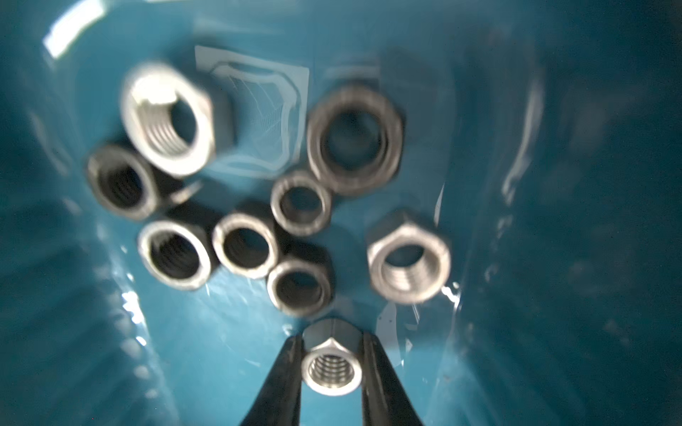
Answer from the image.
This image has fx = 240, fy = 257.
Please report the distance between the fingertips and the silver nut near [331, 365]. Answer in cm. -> 0.6
